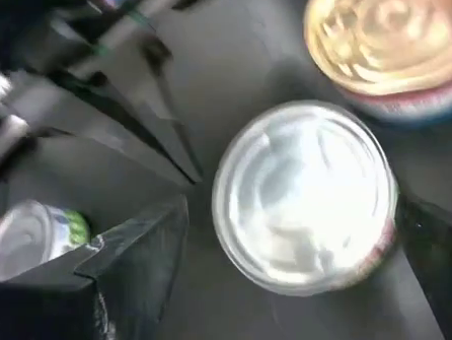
In the wrist camera view, aligning the jaws with the silver-lidded tuna can located at (41, 231) takes a move of 174 millimeters left and 78 millimeters down.
The side offset from the fingertips to the gold-lidded can located at (403, 29) works out to 48 millimeters right.
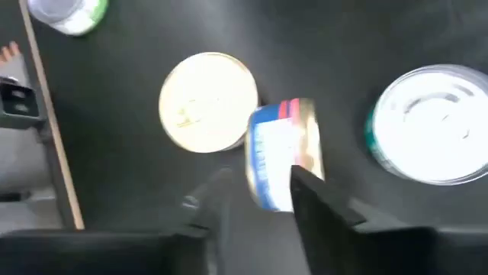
The side offset from the fingertips to the can located at (428, 126) works out to 129 millimeters right.
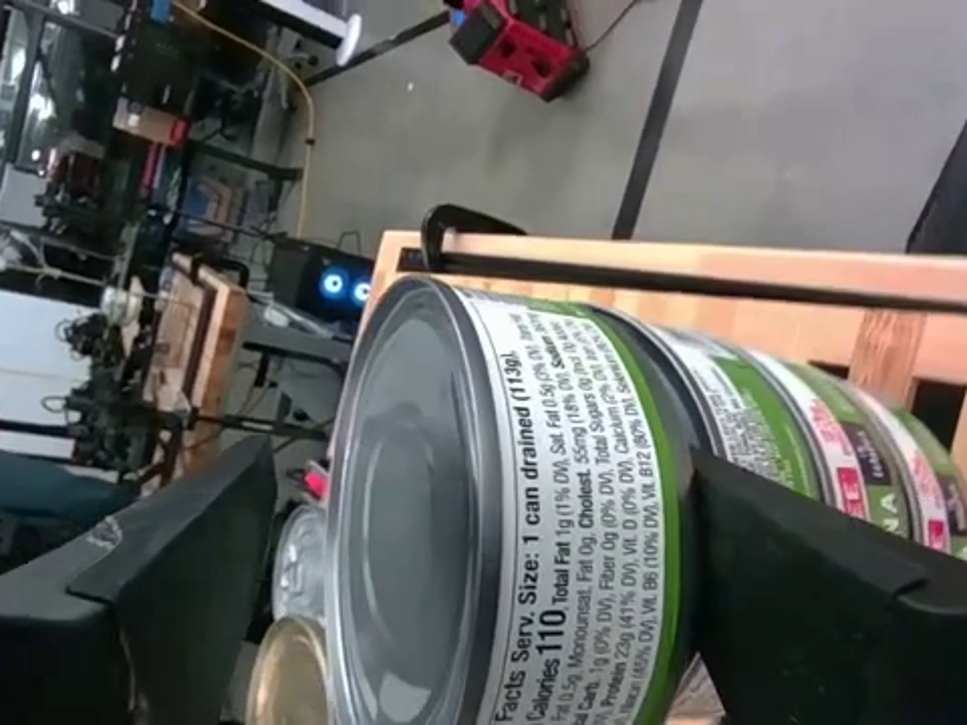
The side offset from the fingertips to the can located at (287, 683) works out to 62 millimeters left.
